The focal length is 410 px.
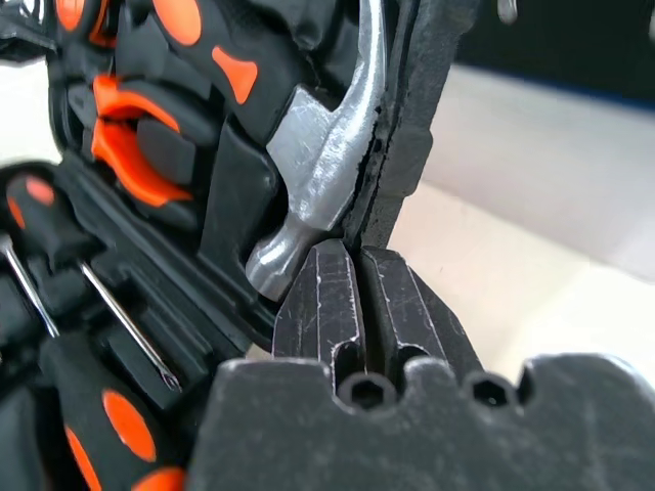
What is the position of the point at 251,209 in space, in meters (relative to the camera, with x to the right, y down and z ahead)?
(-0.018, -0.008, 0.103)

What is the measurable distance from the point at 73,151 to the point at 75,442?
0.123 meters

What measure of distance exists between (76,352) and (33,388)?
13 millimetres

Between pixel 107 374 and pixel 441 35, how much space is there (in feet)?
0.360

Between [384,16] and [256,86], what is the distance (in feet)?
0.115

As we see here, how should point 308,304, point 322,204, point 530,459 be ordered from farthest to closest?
point 322,204, point 308,304, point 530,459

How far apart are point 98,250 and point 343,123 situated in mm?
105

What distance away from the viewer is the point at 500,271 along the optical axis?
185mm

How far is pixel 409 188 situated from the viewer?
86mm

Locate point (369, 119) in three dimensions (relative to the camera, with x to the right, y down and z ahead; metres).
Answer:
(0.009, -0.023, 0.077)

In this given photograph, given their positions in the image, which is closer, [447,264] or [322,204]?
[322,204]

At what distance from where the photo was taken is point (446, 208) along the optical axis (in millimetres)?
217

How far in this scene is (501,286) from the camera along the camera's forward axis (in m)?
0.179

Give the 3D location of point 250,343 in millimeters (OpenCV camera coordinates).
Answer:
(-18, 26, 102)

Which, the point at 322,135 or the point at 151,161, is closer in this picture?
the point at 322,135

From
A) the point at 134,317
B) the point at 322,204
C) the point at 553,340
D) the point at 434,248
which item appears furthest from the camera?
the point at 434,248

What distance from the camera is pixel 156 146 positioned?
0.434ft

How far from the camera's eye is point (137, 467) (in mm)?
85

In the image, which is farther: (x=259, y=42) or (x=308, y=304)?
(x=259, y=42)

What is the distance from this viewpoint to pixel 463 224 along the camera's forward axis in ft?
0.680

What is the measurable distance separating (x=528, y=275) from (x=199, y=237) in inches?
5.72

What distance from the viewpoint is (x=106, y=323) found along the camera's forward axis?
0.123 meters

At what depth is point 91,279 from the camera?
0.129 meters
